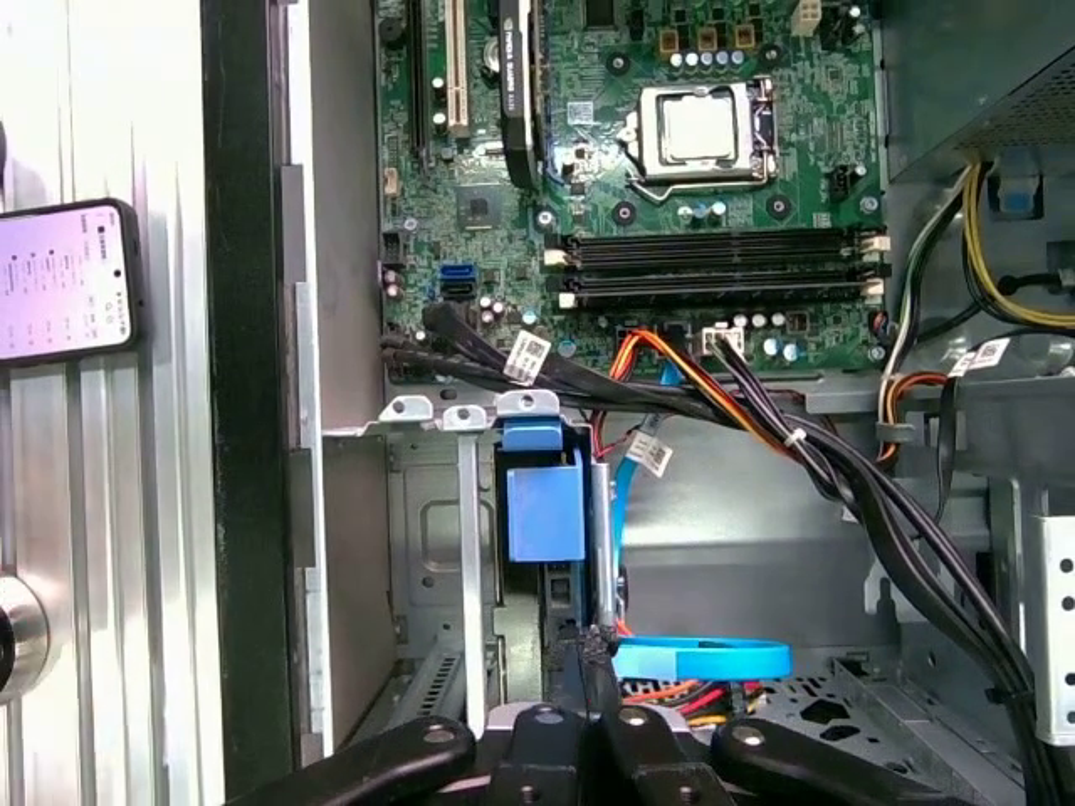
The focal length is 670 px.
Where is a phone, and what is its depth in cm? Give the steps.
Position in the image: (68, 277)
Edge pixels: (71, 204), (71, 355)
Apparent span = 355 − 204 = 151 px
True span ≈ 7.8 cm
Depth = focal length × true span ÷ apparent span = 670 × 7.8 ÷ 151 = 34.6 cm
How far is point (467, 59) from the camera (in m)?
0.322
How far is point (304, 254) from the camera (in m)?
0.177
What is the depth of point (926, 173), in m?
0.318
